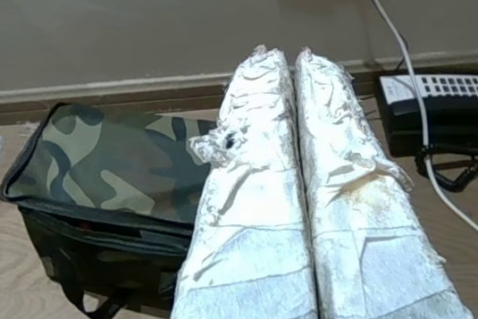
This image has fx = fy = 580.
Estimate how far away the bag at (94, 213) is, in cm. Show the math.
Physical span ≈ 28.6 cm
Edge pixels: (71, 302), (123, 110)
Span in the image = √((123 − 71)² + (302 − 110)²) = 199 px
Distance from the camera = focal length × physical span / span in the image = 580 × 28.6 / 199 = 83.4 cm
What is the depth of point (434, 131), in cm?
93.5
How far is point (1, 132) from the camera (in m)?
1.108
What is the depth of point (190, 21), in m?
0.985
